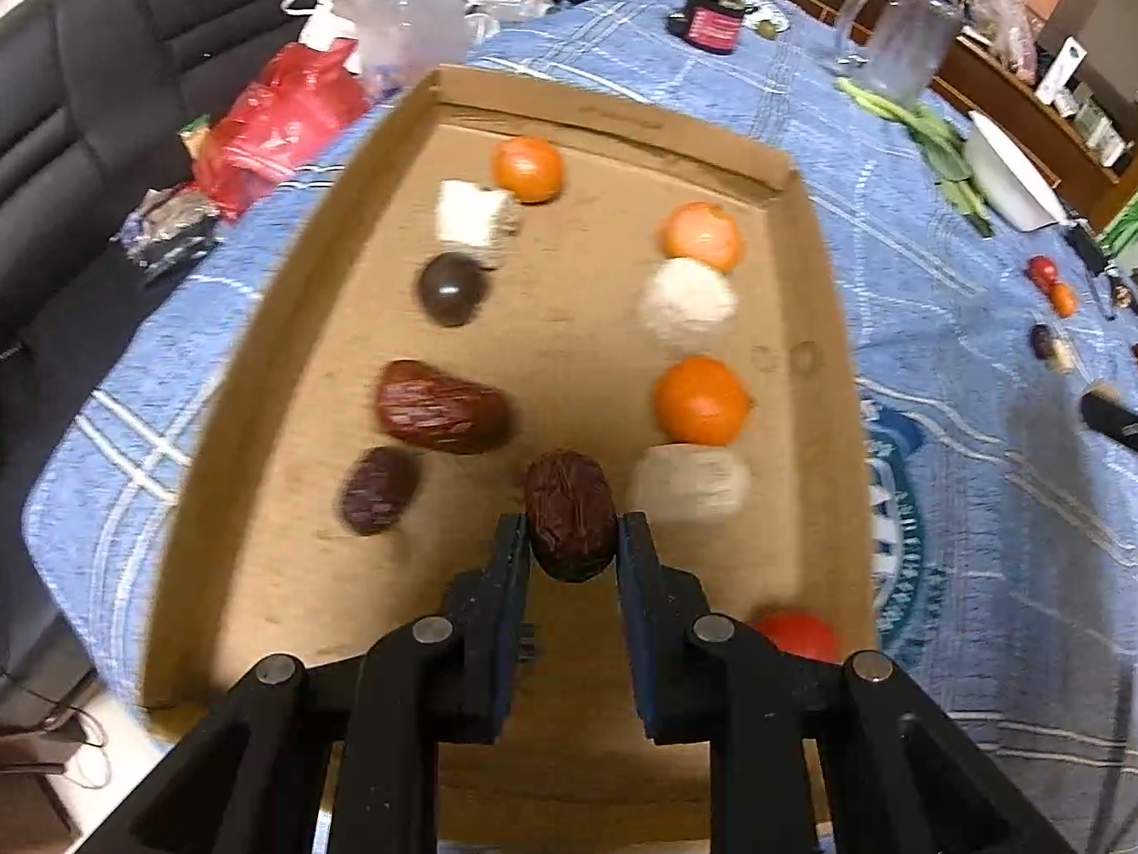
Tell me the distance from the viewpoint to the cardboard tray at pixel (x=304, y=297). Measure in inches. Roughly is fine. 7in
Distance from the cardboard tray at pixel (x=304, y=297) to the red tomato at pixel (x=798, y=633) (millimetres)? 201mm
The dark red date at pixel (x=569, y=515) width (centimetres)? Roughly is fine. 2cm
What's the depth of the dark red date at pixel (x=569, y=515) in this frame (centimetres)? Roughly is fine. 12cm
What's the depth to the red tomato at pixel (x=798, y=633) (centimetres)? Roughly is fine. 14cm
